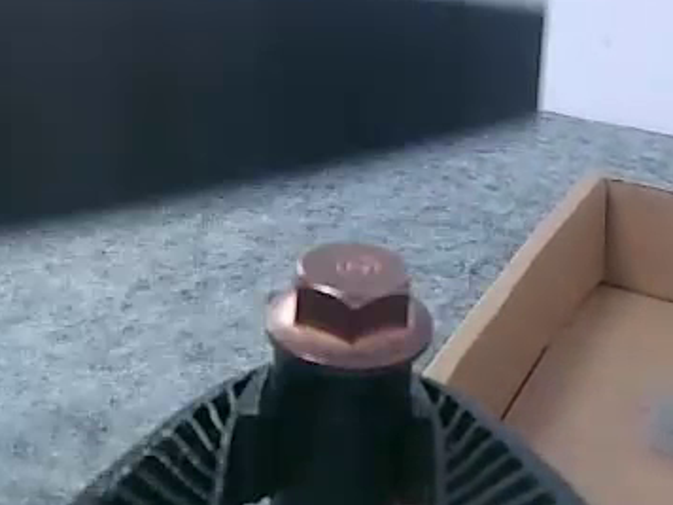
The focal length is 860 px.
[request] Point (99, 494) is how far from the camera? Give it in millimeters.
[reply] 94 millimeters
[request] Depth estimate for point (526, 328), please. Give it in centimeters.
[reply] 23.0 centimeters
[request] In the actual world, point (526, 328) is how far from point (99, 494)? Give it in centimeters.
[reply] 15.6 centimeters
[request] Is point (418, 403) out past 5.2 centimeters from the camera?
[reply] yes
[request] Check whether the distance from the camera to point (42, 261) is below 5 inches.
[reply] no
